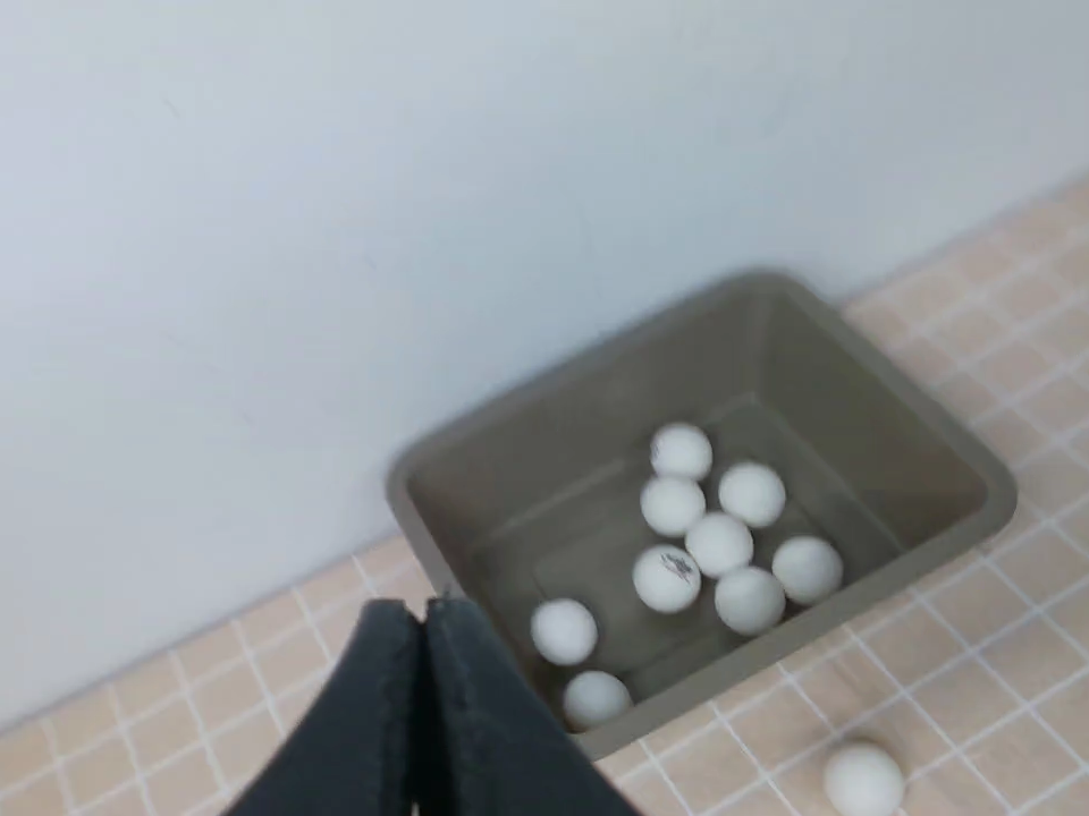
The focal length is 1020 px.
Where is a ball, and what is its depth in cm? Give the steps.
Pixel: (805, 559)
Endpoints: (781, 584), (835, 550)
Size in the image = sqrt((835 - 781)^2 + (584 - 550)^2) = 64 px
Actual size: about 3.7 cm
Distance from the camera = focal length * actual size / size in the image = 1020 * 3.7 / 64 = 59.0 cm
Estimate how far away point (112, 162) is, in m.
0.441
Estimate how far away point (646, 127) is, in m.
0.554
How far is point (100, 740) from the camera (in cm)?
70.2
